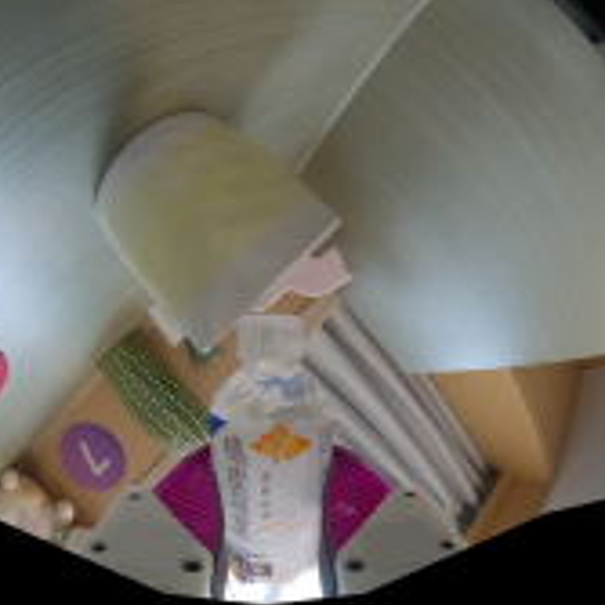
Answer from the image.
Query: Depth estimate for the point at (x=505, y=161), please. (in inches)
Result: 8.3
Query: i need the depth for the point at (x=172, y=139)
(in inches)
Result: 4.3
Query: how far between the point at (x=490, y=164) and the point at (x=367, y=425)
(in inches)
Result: 31.8
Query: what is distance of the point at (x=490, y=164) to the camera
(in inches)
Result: 8.9
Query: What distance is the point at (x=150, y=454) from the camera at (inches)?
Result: 16.0
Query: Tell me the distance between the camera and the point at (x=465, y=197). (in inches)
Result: 10.7
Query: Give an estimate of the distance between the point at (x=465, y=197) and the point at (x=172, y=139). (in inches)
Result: 10.7
